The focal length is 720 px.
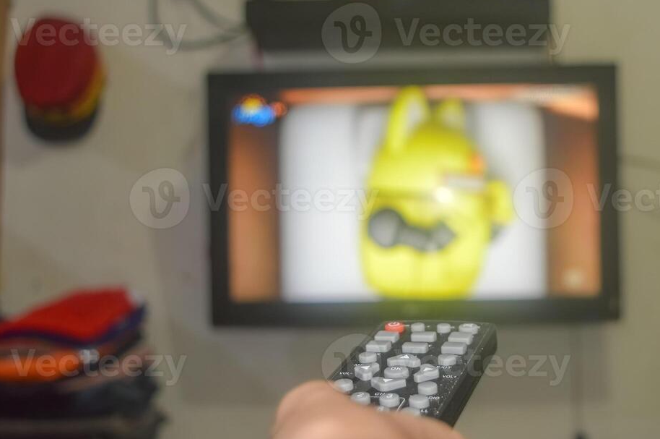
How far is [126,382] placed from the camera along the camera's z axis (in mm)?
1183

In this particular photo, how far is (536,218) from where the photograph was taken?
126cm

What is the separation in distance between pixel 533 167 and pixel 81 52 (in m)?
0.89

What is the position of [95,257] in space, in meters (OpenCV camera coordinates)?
(-0.47, 0.08, 1.51)

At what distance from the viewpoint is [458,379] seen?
1.89 feet

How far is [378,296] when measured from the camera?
50.9 inches

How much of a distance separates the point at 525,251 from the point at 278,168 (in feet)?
1.55

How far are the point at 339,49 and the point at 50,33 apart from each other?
1.85ft

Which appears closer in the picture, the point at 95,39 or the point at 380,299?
the point at 380,299

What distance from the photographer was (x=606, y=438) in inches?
51.9

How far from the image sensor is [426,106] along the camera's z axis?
4.25ft

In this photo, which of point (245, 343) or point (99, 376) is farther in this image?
point (245, 343)

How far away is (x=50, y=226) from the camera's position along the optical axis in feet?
5.02

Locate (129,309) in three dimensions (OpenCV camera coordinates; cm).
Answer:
(-34, 15, 128)

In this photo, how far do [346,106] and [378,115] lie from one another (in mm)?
59

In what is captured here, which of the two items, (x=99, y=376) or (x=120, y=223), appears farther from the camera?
(x=120, y=223)

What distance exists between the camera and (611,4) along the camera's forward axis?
54.1 inches

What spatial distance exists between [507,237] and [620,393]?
381 millimetres

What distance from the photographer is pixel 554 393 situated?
1.34m

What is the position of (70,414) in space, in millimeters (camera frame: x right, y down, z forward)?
(-390, 296, 1138)

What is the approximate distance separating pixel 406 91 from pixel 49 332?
2.35ft
